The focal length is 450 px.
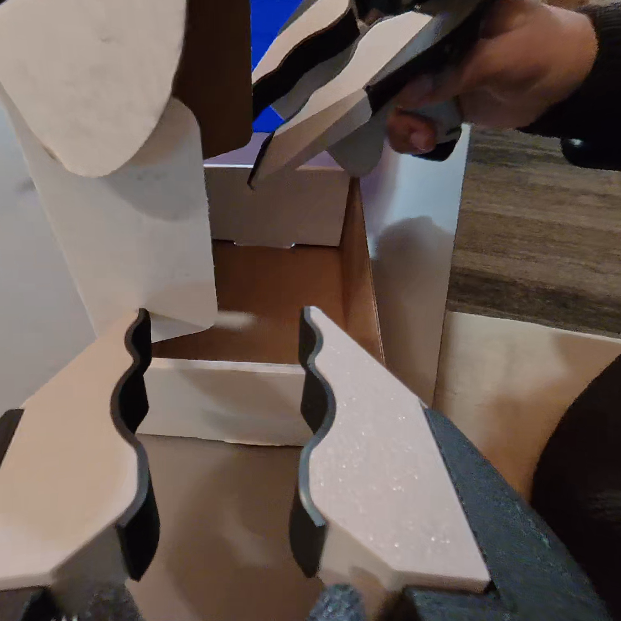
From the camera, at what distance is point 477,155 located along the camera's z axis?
2046 mm

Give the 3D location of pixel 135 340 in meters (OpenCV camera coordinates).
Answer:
(-0.047, 0.008, 0.112)

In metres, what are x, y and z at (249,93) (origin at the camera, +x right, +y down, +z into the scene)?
(-0.024, -0.075, 0.164)

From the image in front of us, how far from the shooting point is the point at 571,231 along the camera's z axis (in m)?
1.67

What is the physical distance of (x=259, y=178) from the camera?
0.23 m

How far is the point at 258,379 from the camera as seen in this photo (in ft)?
0.54

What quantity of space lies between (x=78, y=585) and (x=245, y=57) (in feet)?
0.50

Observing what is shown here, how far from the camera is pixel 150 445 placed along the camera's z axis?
7.51 inches

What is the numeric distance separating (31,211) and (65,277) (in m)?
0.09

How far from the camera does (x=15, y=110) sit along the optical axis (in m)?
0.09

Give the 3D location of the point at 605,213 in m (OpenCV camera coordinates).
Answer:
(0.952, -0.304, 1.759)

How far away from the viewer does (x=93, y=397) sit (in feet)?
0.28

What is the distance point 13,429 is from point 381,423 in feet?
0.24

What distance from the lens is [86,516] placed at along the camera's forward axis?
0.06 m

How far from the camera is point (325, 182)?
0.879ft
